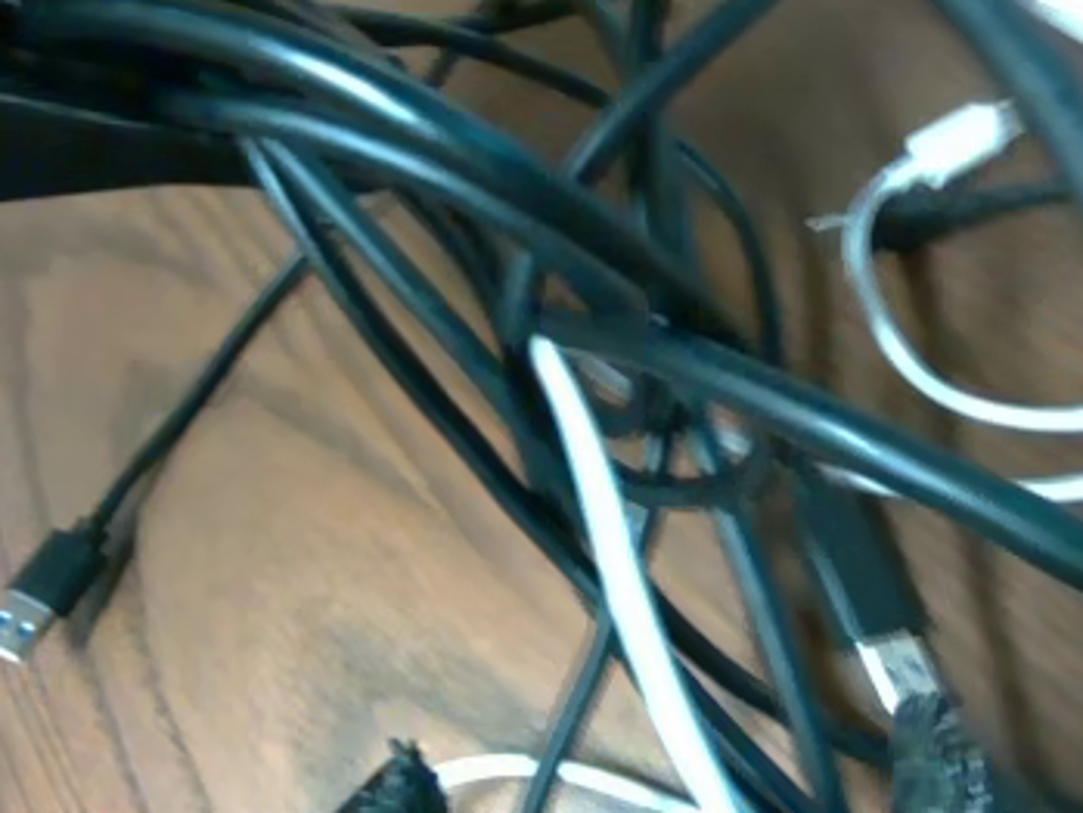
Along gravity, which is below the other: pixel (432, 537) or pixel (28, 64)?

Pixel (432, 537) is lower.

